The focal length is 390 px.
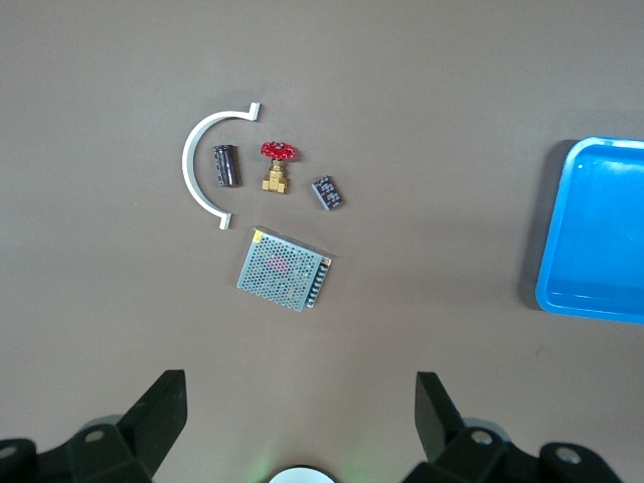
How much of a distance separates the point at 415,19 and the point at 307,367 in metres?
0.570

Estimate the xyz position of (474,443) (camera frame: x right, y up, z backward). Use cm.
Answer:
(3.9, -5.2, -10.2)

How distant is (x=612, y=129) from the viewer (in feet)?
1.846

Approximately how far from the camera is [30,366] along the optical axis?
71.2cm

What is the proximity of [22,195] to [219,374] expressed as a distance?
0.450 m

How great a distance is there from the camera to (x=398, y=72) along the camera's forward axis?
0.569 metres

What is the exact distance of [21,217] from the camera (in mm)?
656

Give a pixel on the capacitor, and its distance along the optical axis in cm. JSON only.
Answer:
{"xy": [226, 166], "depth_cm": 58.9}

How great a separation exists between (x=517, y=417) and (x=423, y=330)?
228mm

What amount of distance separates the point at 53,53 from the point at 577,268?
87.9 cm

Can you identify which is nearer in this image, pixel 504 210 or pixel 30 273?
pixel 504 210

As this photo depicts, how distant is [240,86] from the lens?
0.589 m

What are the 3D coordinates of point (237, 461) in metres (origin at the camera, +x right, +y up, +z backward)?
(-0.162, -0.402, -0.721)

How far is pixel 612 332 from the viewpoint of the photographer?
62.3 centimetres

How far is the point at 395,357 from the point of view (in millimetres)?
658

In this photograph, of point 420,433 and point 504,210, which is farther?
point 504,210

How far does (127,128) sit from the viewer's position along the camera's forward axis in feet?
2.014

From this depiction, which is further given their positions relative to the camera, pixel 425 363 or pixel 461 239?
pixel 425 363
